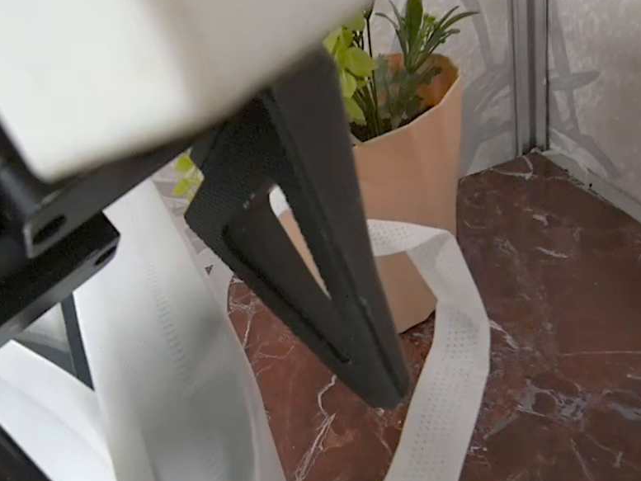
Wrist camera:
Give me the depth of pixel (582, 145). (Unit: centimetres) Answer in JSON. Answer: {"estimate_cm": 68.2}
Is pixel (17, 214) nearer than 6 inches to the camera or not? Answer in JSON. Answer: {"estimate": true}
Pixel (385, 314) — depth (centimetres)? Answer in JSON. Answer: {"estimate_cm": 13.2}
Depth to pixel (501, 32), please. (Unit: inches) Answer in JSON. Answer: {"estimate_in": 27.7}
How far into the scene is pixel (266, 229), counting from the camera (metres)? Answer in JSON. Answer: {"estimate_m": 0.158}
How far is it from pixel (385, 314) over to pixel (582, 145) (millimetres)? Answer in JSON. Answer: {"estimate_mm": 628}
